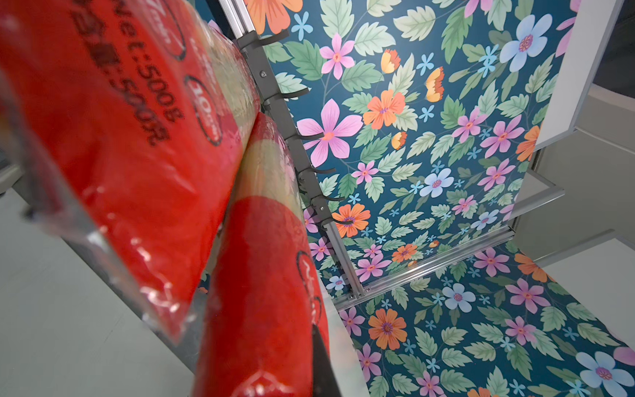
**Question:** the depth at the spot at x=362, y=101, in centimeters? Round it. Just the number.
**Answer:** 47

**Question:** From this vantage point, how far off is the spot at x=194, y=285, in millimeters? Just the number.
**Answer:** 57

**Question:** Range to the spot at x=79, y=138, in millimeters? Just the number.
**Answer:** 41

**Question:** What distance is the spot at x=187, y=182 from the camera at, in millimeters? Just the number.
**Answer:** 58

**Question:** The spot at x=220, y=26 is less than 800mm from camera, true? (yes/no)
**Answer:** yes

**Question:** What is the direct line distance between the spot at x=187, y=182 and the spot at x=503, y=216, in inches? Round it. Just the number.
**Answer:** 39

